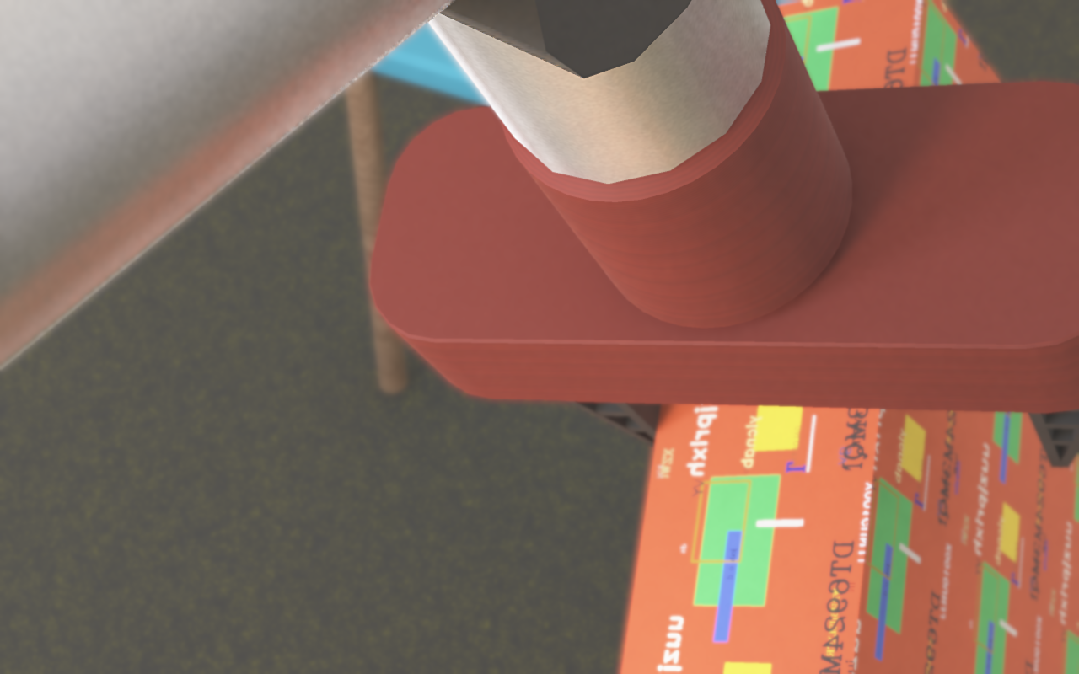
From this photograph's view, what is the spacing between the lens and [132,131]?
0.150 metres

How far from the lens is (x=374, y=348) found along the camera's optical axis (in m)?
1.847

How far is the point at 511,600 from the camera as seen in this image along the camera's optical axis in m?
1.649

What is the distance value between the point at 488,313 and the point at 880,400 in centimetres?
7.6

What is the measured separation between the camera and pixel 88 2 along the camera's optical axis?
0.480 ft

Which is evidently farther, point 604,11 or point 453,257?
point 453,257

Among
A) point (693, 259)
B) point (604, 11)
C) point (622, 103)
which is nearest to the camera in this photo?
point (604, 11)

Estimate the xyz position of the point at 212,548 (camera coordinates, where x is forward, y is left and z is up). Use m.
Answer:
(1.687, 0.306, -0.199)

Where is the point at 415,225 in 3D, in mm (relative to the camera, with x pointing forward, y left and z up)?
(360, 25, 22)

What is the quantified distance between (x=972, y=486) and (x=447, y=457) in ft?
4.354

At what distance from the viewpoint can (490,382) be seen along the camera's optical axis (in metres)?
0.364

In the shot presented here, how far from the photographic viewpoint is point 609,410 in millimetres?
426

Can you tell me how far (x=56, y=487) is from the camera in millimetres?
1735

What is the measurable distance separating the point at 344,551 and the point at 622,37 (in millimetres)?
1487

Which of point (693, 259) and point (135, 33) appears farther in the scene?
point (693, 259)

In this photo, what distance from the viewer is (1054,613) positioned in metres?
0.486

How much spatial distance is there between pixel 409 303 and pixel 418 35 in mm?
1135

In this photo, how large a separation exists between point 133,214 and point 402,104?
6.419ft

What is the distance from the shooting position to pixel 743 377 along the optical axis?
0.338m

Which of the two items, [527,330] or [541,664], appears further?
[541,664]

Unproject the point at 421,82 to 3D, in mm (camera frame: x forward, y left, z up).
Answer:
(1456, 96, 205)

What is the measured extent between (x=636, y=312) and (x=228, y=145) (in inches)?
6.86

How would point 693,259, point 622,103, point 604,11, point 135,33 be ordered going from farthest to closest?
point 693,259 → point 622,103 → point 604,11 → point 135,33
